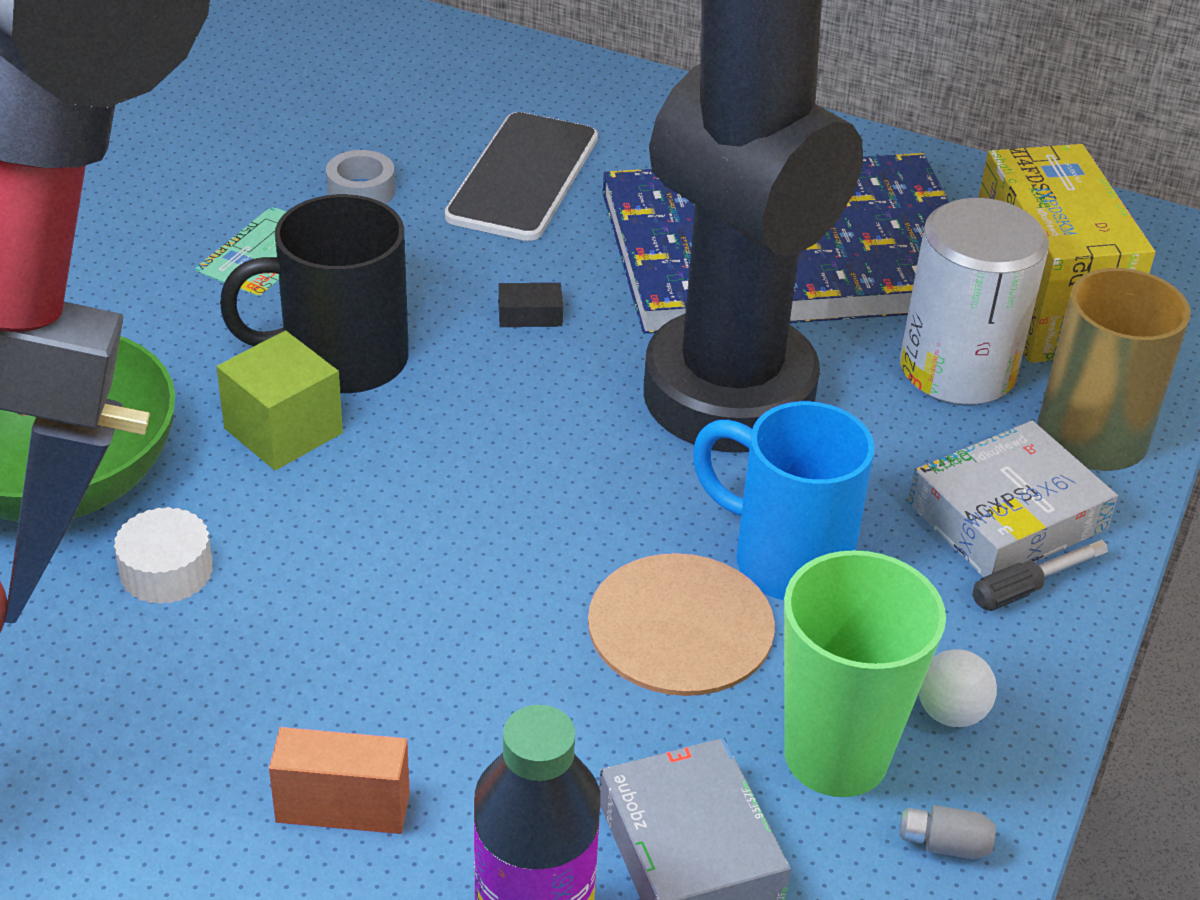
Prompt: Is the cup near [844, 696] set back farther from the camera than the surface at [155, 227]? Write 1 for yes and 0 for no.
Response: 0

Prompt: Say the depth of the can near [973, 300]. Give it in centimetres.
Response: Relative to the camera, the can near [973, 300] sits at a depth of 111.4 cm.

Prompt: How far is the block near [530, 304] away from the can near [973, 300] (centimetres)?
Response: The distance of the block near [530, 304] from the can near [973, 300] is about 28.0 cm.

